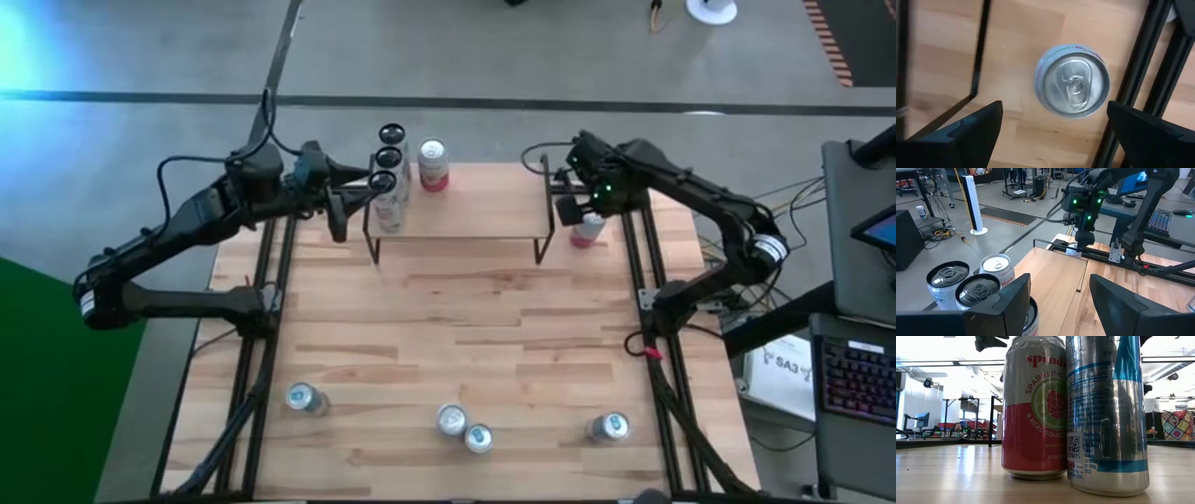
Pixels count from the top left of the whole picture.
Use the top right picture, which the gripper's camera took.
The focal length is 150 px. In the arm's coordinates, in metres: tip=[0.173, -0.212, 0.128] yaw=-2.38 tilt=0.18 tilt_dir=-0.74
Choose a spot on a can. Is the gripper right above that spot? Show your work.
Can: at (1072, 80)
Where the gripper would land: (1057, 103)
Error right in the image ≈ 0.012 m
Error up in the image ≈ 0.019 m
Image right, in the arm's axes = (cos(yaw), sin(yaw)) = (cos(-2.38), sin(-2.38)) = (-0.724, -0.690)
Image up, in the arm's axes = (-sin(yaw), cos(yaw)) = (0.690, -0.724)
Move = error right × image right + error up × image up = 0.012 × (-0.724, -0.690) + 0.019 × (0.690, -0.724) = (0.004, -0.022) m
New position = tip + move = (0.173, -0.212) + (0.004, -0.022) = (0.177, -0.234) m
Length of the move = √(0.004² + (-0.022)²) = 0.022 m
Lined up (within 0.02 m)? 0.022 ≥ 0.02, so no
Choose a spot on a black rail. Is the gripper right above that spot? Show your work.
Black rail: at (1139, 84)
Where the gripper would land: (1057, 103)
Error right in the image ≈ 0.137 m
Error up in the image ≈ -0.005 m (measured parallel to the ground, though from here the point appears above the landing spot)
Image right, in the arm's axes = (cos(yaw), sin(yaw)) = (cos(-2.38), sin(-2.38)) = (-0.724, -0.690)
Image up, in the arm's axes = (-sin(yaw), cos(yaw)) = (0.690, -0.724)
Move = error right × image right + error up × image up = 0.137 × (-0.724, -0.690) + (-0.005) × (0.690, -0.724) = (-0.103, -0.091) m
New position = tip + move = (0.173, -0.212) + (-0.103, -0.091) = (0.070, -0.303) m
Length of the move = √((-0.103)² + (-0.091)²) = 0.137 m
Lined up (within 0.02 m)? 0.137 ≥ 0.02, so no
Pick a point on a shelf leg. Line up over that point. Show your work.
Shelf leg: at (978, 55)
Where the gripper would land: (1057, 103)
Error right in the image ≈ -0.113 m
Error up in the image ≈ 0.038 m
Image right, in the arm's axes = (cos(yaw), sin(yaw)) = (cos(-2.38), sin(-2.38)) = (-0.724, -0.690)
Image up, in the arm's axes = (-sin(yaw), cos(yaw)) = (0.690, -0.724)
Move = error right × image right + error up × image up = -0.113 × (-0.724, -0.690) + 0.038 × (0.690, -0.724) = (0.108, 0.050) m
New position = tip + move = (0.173, -0.212) + (0.108, 0.050) = (0.281, -0.162) m
Length of the move = √(0.108² + 0.050²) = 0.119 m
Lined up before the move (within 0.02 m)? 0.119 ≥ 0.02, so no
